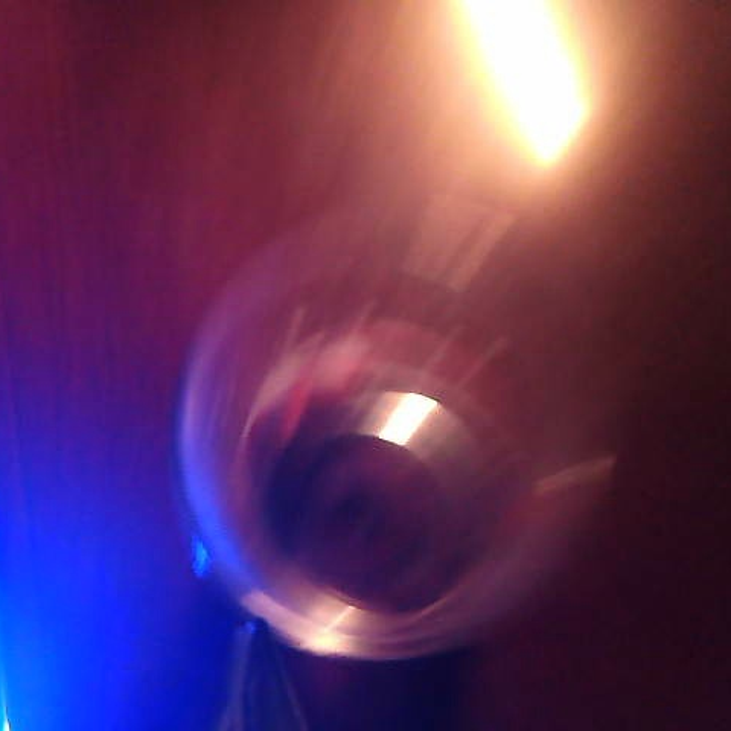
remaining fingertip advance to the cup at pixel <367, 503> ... 9.6 centimetres
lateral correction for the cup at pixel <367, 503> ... right
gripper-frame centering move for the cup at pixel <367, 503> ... right 2.5 centimetres and down 6.5 centimetres
